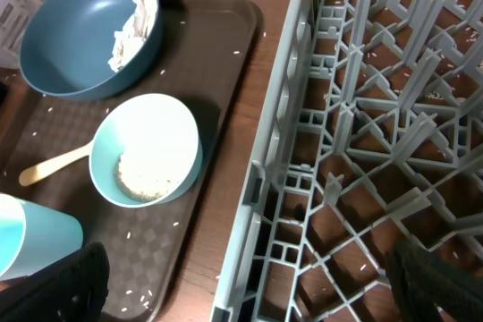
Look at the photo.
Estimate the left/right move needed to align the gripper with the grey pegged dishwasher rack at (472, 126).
Around 20.7 cm right.
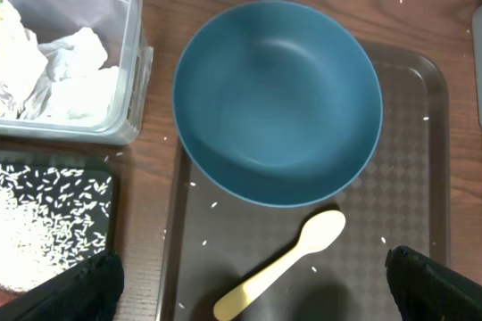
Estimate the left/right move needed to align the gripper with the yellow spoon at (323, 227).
Around 7.4 cm right.
